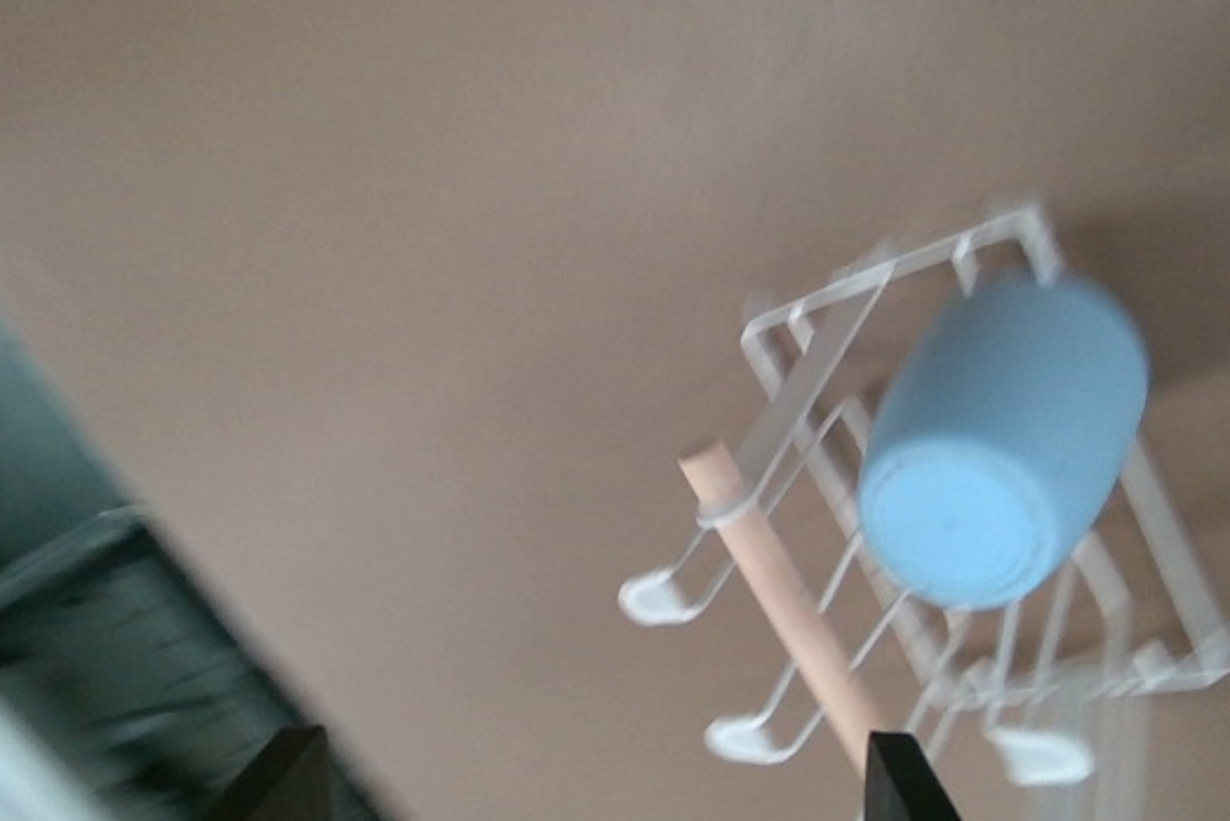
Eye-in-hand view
**Question:** Not the length, the width: how wide is the light blue cup, in cm? Round it.
**Answer:** Measured across, the light blue cup comes to 6 centimetres.

